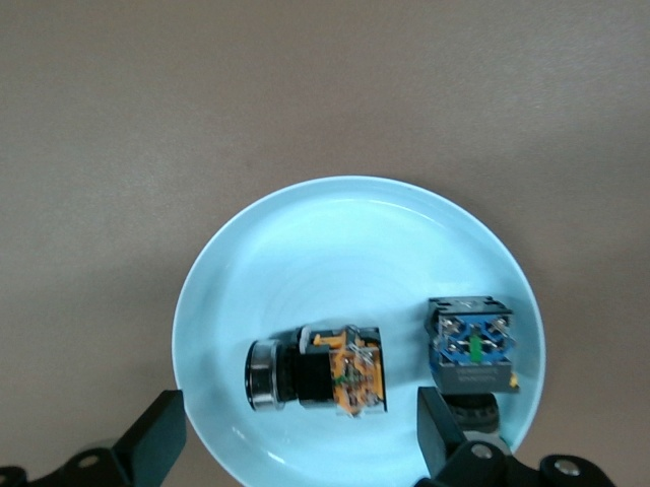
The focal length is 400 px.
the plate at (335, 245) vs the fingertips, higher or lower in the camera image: Higher.
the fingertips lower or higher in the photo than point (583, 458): Higher.
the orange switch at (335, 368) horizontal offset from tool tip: Right by 0.014 m.
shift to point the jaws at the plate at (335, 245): Right by 0.014 m, up by 0.060 m.
